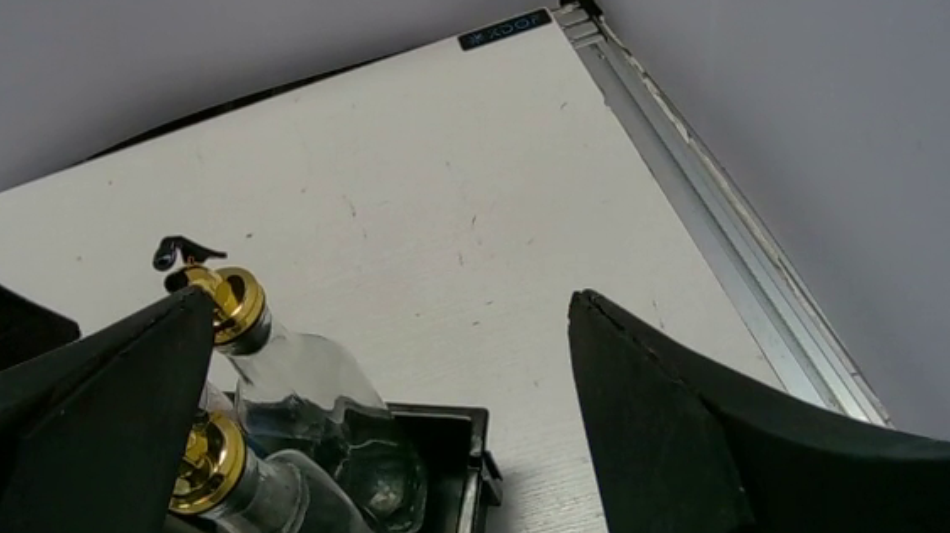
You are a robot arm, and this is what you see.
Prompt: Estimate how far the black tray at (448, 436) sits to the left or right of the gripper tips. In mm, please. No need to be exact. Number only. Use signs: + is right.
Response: 26

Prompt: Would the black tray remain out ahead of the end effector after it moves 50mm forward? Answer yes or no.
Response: Yes.

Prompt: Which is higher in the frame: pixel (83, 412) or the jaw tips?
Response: The jaw tips.

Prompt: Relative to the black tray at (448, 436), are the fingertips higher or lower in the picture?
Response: Higher.

